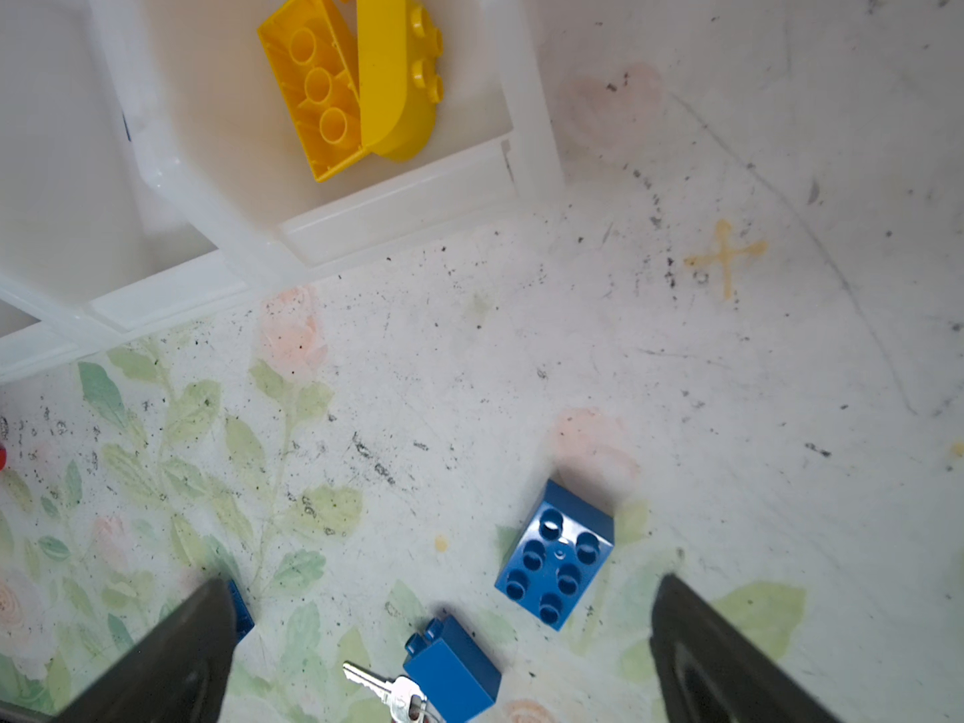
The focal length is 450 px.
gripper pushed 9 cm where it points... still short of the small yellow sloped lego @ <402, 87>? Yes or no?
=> Yes.
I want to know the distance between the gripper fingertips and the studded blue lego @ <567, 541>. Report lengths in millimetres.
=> The gap is 106 mm.
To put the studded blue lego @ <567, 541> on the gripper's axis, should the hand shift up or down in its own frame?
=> It's down.
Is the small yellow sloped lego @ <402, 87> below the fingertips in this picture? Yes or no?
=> No.
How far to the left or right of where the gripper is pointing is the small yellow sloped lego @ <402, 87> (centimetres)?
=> My estimate is 1.6 cm left.
